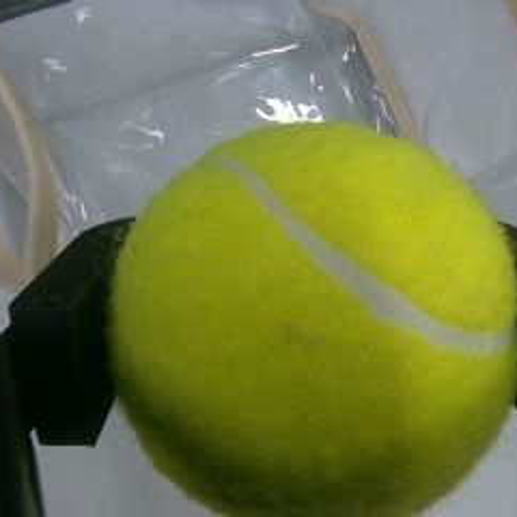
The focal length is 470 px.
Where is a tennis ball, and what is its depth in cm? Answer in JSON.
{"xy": [317, 354], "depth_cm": 6.1}
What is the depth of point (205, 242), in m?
0.068
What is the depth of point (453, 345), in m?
0.064
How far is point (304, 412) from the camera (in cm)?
6.1
